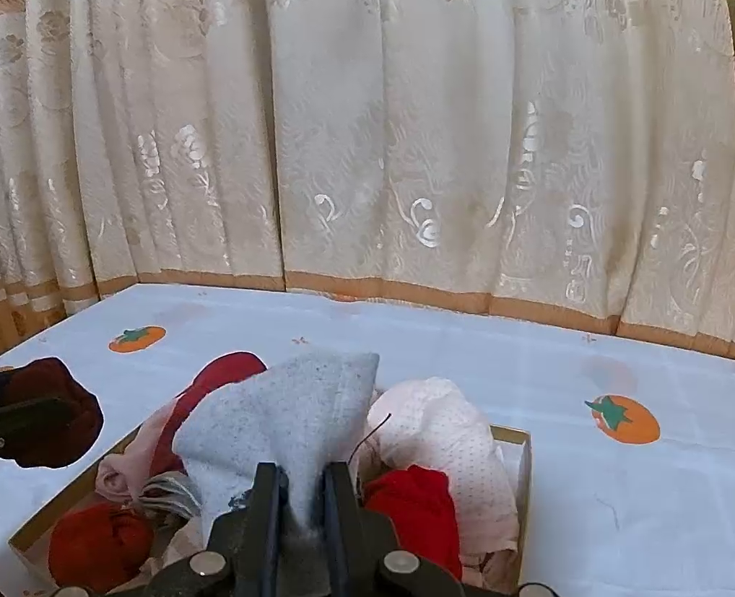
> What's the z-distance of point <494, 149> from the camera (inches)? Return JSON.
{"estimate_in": 20.8}
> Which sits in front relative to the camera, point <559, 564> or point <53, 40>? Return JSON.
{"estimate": "point <559, 564>"}
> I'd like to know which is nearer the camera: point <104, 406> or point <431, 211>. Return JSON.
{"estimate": "point <104, 406>"}
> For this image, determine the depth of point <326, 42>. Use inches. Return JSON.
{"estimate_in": 20.5}
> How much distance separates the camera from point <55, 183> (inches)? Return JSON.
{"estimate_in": 27.6}
